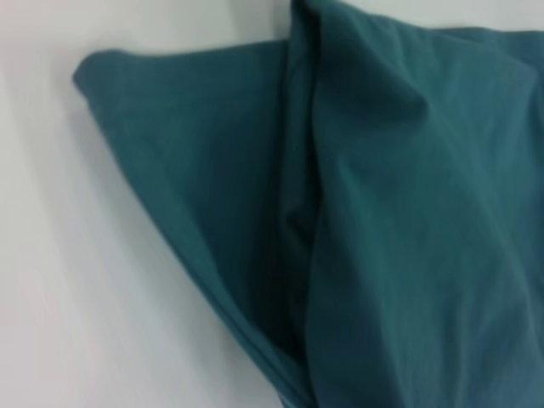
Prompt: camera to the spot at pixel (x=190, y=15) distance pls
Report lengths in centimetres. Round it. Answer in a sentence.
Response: The distance from the camera to the spot at pixel (x=190, y=15) is 22 centimetres.

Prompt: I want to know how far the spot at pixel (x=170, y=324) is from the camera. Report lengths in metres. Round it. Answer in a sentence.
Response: The spot at pixel (x=170, y=324) appears at a camera distance of 0.19 metres.

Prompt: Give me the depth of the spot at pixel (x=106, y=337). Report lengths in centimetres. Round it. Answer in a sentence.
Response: Along the camera's viewing axis, the spot at pixel (x=106, y=337) is 18 centimetres out.

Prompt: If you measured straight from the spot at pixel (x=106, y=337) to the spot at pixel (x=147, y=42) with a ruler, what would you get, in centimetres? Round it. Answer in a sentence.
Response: In the real scene, the spot at pixel (x=106, y=337) and the spot at pixel (x=147, y=42) are separated by 11 centimetres, point to point.

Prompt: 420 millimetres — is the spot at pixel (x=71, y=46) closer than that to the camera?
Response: Yes

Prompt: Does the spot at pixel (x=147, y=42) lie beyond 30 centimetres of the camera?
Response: No

